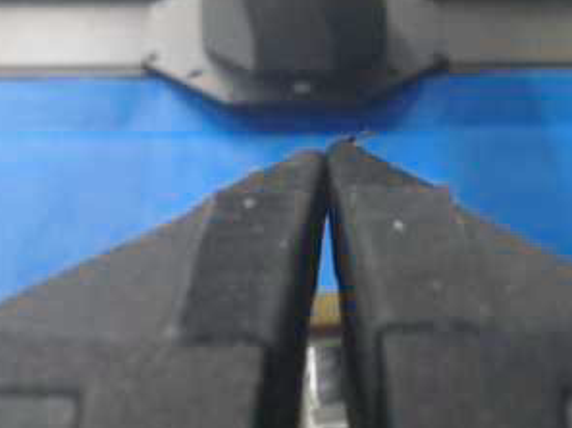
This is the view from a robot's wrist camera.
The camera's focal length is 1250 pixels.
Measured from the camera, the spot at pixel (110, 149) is 74 cm away.
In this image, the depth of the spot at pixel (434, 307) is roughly 10 cm.
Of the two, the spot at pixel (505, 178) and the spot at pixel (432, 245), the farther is the spot at pixel (505, 178).
